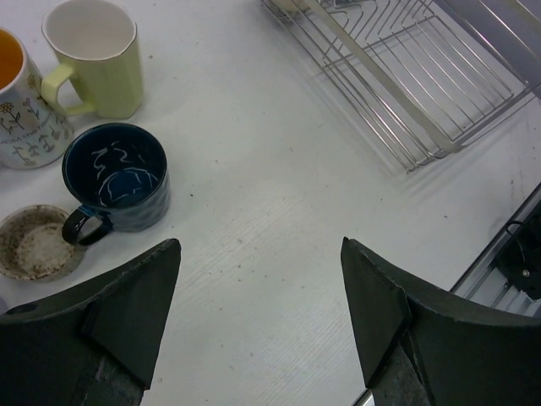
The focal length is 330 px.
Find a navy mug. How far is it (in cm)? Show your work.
Location: (115, 164)
Edge pixels: (115, 123), (116, 229)
Size in the image = sqrt((116 - 115)^2 + (229 - 123)^2) = 106 px
True size: about 10.4 cm
Distance from the camera = focal length * true size / size in the image = 330 * 10.4 / 106 = 32.4 cm
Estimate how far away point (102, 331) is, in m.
0.087
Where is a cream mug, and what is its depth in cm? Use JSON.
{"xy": [90, 34], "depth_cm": 32.6}
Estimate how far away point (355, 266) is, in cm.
13.0
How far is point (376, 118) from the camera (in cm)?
49.2
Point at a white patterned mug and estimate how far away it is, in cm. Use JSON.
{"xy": [36, 134], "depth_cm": 32.2}
